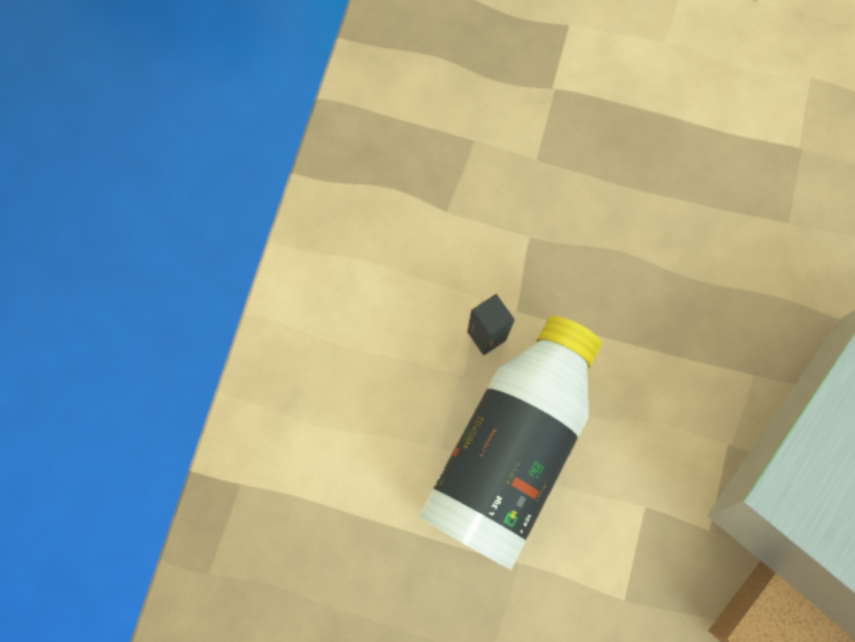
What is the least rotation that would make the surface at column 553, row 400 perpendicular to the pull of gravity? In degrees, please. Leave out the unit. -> 12
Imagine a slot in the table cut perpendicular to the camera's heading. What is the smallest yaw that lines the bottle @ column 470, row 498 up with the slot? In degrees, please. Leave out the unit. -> 61
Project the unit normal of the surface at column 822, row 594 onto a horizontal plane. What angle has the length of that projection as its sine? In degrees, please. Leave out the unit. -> 77
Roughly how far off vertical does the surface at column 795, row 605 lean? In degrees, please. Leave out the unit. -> 90
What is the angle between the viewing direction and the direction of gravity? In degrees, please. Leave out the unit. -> 13
